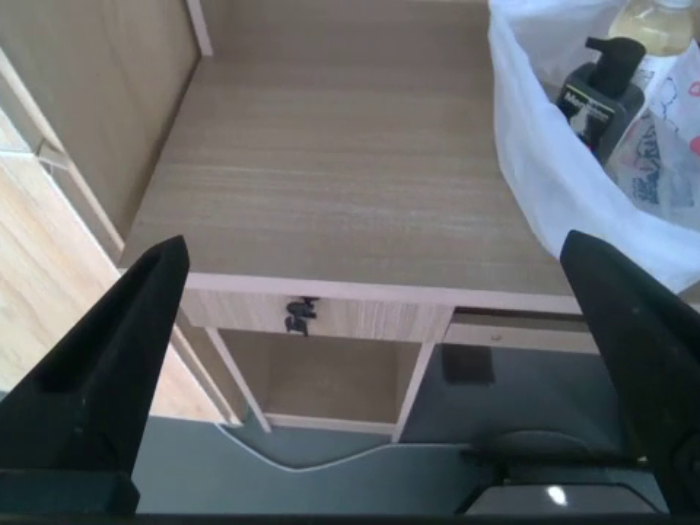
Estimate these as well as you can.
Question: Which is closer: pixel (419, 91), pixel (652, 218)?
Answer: pixel (652, 218)

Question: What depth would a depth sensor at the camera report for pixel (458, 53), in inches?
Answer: 25.1

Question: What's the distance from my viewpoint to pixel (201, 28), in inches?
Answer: 23.3

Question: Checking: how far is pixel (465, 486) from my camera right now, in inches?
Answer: 40.1

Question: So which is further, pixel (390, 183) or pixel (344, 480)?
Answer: pixel (344, 480)

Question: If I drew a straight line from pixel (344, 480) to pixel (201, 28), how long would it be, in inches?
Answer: 34.3

